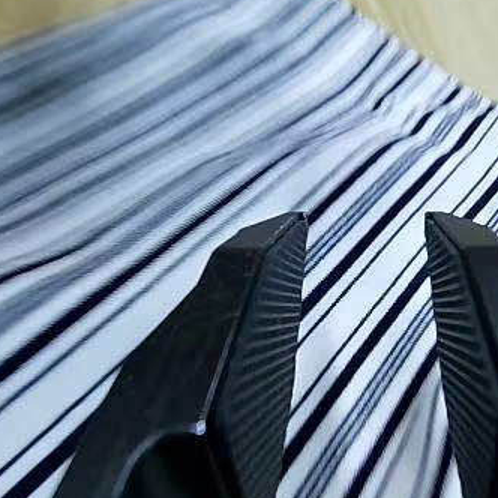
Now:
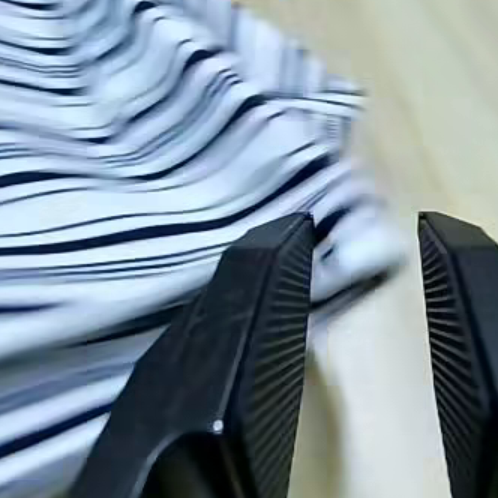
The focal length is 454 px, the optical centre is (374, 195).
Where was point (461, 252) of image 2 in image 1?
on the gripper
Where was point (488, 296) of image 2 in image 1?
on the gripper
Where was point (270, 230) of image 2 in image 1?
on the gripper
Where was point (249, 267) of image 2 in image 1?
on the gripper
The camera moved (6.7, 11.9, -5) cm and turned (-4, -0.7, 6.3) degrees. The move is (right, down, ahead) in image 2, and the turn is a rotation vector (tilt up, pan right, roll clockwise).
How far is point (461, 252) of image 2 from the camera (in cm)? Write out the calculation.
Same point in image 1: it moves with the camera, so can't triangulate
Estimated depth ≈ 7.3 cm
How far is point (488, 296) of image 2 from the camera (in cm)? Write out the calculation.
Same point in image 1: it moves with the camera, so can't triangulate
Estimated depth ≈ 6.5 cm
